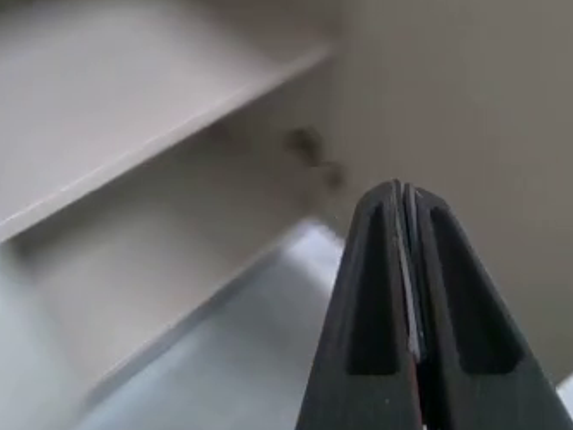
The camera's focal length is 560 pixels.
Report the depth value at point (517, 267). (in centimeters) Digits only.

58.7

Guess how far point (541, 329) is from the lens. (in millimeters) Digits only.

597

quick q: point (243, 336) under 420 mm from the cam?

no

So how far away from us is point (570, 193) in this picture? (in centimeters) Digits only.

49.0

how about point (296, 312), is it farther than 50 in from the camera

no

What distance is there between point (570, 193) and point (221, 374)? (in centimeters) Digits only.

50.5

